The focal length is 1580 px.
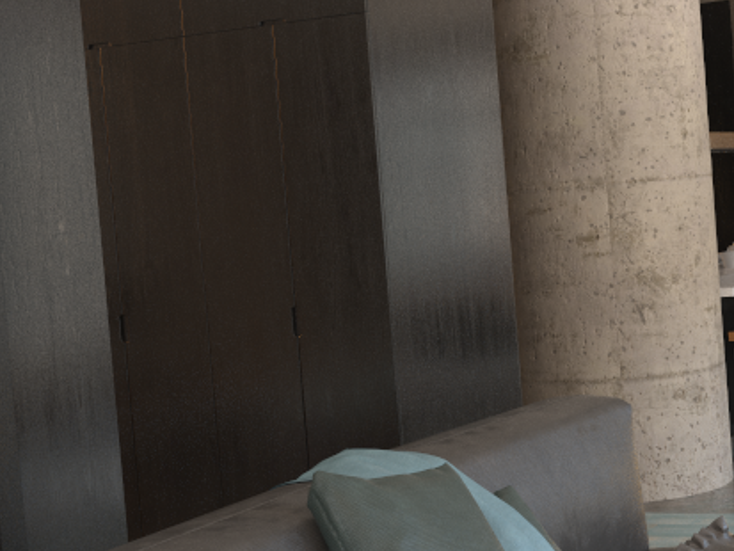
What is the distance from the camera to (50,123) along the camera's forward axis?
377 centimetres

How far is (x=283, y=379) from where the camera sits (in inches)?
215

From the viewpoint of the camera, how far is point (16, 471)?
362 cm

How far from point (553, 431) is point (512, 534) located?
459 mm

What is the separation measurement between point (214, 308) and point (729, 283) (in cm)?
388

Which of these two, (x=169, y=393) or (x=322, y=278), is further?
(x=169, y=393)

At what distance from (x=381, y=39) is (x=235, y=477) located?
1610 mm

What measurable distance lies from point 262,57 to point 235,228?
595 millimetres

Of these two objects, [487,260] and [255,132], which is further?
[487,260]

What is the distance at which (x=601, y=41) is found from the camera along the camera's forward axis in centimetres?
745

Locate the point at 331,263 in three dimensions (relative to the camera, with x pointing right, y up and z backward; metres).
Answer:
(-0.12, 0.04, -5.33)

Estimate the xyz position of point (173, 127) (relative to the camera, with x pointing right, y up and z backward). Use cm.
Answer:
(-67, 52, -561)

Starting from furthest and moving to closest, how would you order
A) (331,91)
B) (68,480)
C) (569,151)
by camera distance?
(569,151) → (331,91) → (68,480)

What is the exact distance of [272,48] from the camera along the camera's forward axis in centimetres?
538

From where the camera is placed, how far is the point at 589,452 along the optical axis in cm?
285

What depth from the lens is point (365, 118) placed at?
522 centimetres

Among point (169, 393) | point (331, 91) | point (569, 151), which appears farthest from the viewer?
point (569, 151)

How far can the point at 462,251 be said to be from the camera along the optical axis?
5727 mm

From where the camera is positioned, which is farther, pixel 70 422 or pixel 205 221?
pixel 205 221

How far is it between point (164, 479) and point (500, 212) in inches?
62.8

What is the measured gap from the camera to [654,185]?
750cm

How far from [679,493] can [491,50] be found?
268cm

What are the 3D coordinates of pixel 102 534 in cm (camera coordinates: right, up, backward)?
(-63, -62, -386)
